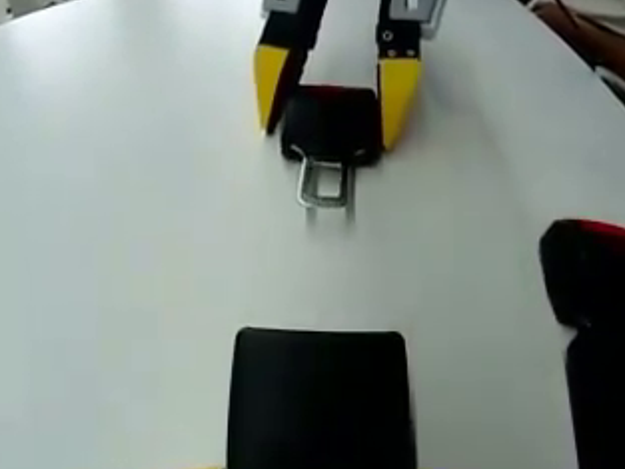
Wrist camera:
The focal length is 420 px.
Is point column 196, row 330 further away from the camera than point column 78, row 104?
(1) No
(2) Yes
1
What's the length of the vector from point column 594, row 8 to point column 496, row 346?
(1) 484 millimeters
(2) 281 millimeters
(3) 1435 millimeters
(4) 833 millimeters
4
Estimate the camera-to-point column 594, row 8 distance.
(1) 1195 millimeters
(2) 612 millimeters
2
